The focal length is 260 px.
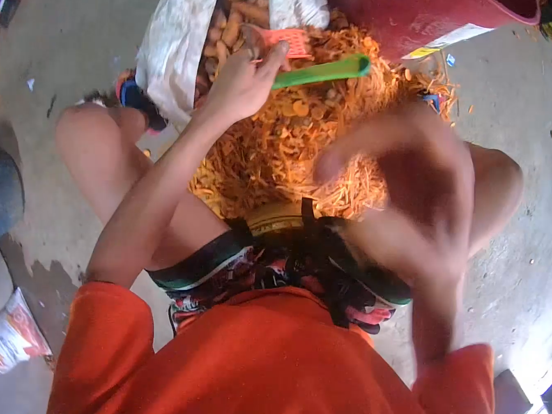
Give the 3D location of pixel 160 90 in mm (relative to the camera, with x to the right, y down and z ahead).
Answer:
(-229, -244, 444)

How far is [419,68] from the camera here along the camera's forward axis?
0.65m

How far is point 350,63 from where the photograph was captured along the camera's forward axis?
26.1 cm

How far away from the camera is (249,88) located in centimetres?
27.0

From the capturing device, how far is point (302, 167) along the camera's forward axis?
600mm

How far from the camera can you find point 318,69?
0.27 m

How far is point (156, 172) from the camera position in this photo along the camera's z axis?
25.8 cm

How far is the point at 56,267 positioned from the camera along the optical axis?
89.0 centimetres

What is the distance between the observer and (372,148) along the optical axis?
108 mm

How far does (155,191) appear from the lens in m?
0.25
